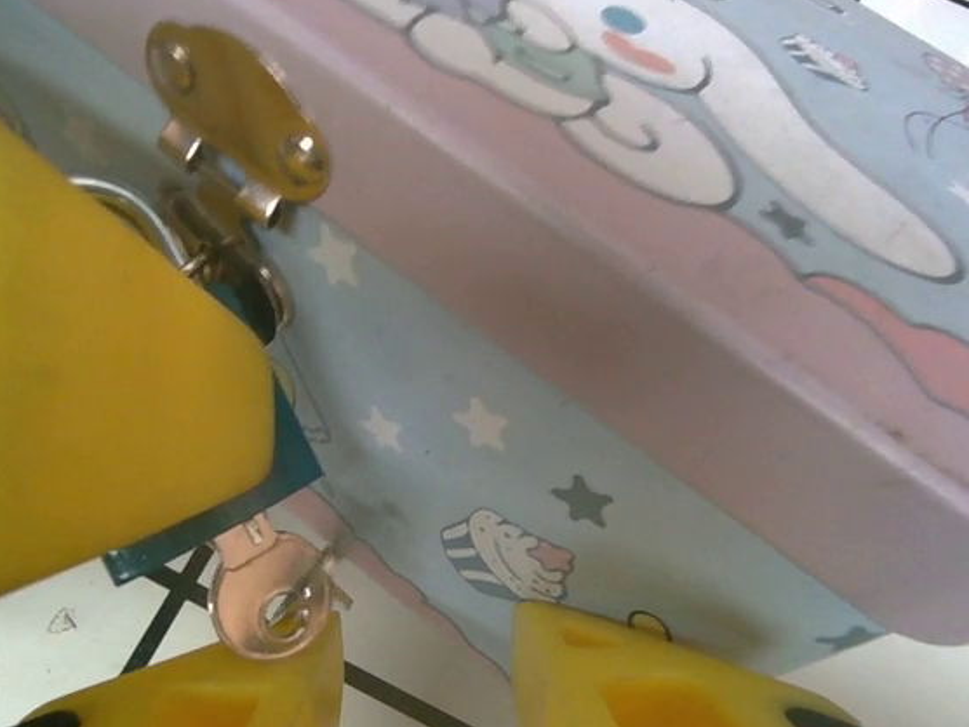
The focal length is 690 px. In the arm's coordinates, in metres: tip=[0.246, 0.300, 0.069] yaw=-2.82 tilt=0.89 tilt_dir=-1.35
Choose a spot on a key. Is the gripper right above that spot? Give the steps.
Key: pixel (273, 599)
Going straight down, the gripper lands at: (395, 661)
Error right in the picture ≈ -0.020 m
Error up in the picture ≈ 0.003 m
Picture right, in the arm's axes = (cos(yaw), sin(yaw)) = (cos(-2.82), sin(-2.82)) = (-0.949, -0.316)
Picture up, in the arm's axes = (-sin(yaw), cos(yaw)) = (0.316, -0.949)
Move = error right × picture right + error up × picture up = -0.020 × (-0.949, -0.316) + 0.003 × (0.316, -0.949) = (0.020, 0.003) m
Goal = tip + move = (0.246, 0.300) + (0.020, 0.003) = (0.266, 0.303) m
Distance to move = √(0.020² + 0.003²) = 0.02022 m
Lined up (within 0.02 m)? 0.02022 ≥ 0.02, so no
